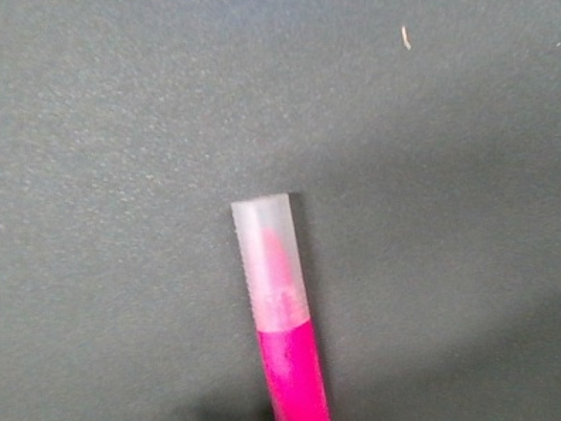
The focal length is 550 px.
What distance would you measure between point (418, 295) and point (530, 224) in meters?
0.038

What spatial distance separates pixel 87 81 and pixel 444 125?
0.099 m

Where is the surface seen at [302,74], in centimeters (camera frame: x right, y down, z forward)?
(0.6, -3.7, 15.3)

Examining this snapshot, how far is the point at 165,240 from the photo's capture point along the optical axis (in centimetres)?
16.3

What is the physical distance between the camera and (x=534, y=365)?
0.502 feet

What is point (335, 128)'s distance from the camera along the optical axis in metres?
0.154

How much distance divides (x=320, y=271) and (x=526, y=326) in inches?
2.48

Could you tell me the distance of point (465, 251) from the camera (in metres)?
0.152

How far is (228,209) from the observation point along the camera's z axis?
16.0 centimetres

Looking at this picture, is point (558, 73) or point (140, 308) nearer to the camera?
point (558, 73)

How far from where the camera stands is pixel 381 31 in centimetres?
15.0

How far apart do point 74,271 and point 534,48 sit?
0.144 metres

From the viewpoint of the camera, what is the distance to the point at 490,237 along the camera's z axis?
151 millimetres

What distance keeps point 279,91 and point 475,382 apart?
102mm

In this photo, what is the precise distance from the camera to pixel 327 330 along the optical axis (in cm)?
16.0

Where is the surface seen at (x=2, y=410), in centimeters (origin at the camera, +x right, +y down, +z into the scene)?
(-8.6, 6.2, 17.6)

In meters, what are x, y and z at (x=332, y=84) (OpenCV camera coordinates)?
(0.014, -0.034, 0.153)

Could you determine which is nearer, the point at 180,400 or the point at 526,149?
the point at 526,149

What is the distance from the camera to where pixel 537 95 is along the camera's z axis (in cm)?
14.6

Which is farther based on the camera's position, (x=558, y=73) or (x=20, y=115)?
(x=20, y=115)

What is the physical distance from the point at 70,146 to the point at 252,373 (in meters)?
0.083
